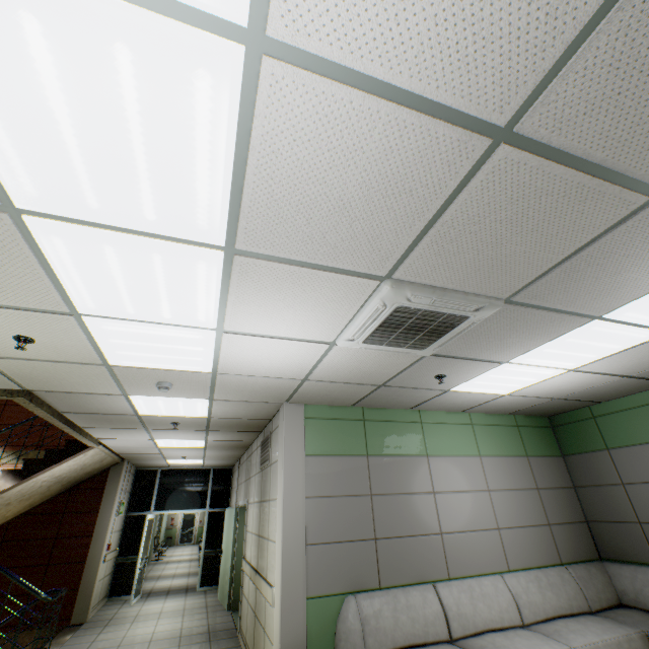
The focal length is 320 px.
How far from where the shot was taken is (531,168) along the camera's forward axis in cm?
146

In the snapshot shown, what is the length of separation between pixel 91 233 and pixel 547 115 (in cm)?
215

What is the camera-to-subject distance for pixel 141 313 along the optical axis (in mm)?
2389

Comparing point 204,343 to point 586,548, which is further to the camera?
point 586,548

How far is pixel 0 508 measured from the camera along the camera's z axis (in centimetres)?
635

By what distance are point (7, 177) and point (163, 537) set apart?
25125 millimetres

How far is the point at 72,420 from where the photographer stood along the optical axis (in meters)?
4.95

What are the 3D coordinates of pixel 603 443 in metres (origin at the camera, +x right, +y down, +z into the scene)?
(4.49, 1.91, 5.21)

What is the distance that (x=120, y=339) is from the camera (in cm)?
272

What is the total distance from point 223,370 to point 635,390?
581 cm

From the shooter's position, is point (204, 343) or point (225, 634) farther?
point (225, 634)

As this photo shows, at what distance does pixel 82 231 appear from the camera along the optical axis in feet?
5.50

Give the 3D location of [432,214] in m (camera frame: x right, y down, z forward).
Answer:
(0.56, -0.57, 1.67)

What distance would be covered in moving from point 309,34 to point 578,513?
7222 millimetres

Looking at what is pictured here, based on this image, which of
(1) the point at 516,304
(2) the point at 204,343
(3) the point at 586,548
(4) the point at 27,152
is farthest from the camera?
(3) the point at 586,548

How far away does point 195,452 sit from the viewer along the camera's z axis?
26.8 ft

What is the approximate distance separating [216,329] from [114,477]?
8.26m

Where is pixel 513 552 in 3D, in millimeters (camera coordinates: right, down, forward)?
(2711, 3264, 4652)

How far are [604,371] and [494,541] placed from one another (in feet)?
9.16

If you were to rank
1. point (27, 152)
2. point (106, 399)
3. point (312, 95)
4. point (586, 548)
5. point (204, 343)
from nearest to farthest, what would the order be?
point (312, 95) < point (27, 152) < point (204, 343) < point (106, 399) < point (586, 548)

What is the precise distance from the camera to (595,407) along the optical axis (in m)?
5.38

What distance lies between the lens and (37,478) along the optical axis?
20.0ft

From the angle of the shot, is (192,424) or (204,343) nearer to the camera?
(204,343)
